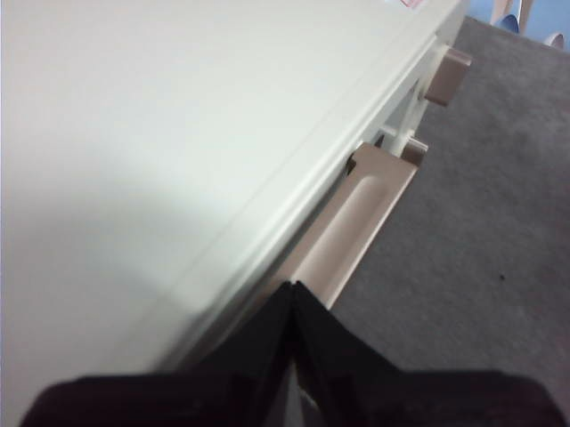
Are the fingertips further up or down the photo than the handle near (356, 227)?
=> down
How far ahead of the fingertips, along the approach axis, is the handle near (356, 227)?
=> 3.5 centimeters
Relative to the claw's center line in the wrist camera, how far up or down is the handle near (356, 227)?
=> up by 1.3 centimeters
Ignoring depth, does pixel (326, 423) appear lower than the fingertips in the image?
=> yes
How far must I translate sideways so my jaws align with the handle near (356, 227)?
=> right by 2.3 centimeters
